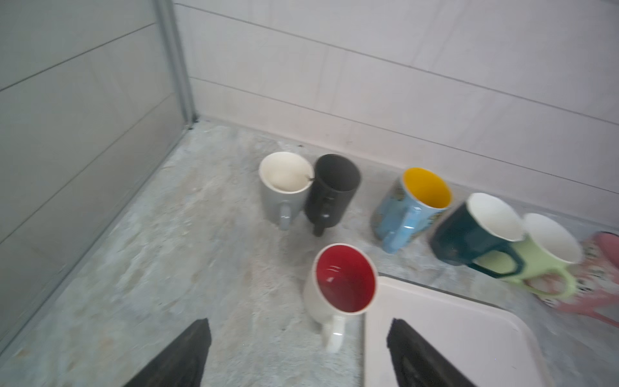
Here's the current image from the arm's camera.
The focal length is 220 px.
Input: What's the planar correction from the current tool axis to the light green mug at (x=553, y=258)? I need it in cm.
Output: right by 37.5, down by 11.7
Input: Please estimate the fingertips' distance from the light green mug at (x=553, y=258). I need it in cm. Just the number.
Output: 43.3
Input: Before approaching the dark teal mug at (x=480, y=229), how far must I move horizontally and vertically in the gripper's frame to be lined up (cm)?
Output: right by 26.7, down by 8.1
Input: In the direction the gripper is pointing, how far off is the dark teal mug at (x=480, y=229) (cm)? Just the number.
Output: 20.1
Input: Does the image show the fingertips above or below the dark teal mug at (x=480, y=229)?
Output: below
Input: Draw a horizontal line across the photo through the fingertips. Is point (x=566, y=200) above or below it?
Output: above
